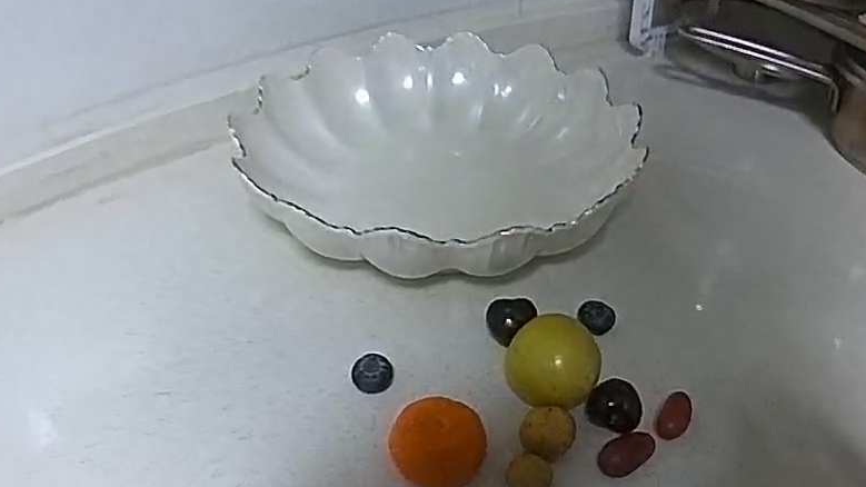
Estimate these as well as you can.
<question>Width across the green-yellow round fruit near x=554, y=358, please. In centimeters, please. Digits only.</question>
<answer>4.9</answer>
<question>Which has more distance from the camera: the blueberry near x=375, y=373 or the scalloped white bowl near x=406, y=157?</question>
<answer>scalloped white bowl</answer>
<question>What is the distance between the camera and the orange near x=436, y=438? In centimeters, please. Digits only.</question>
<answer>30.8</answer>
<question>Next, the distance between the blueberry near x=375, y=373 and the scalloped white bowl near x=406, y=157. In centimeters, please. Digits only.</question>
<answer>22.4</answer>
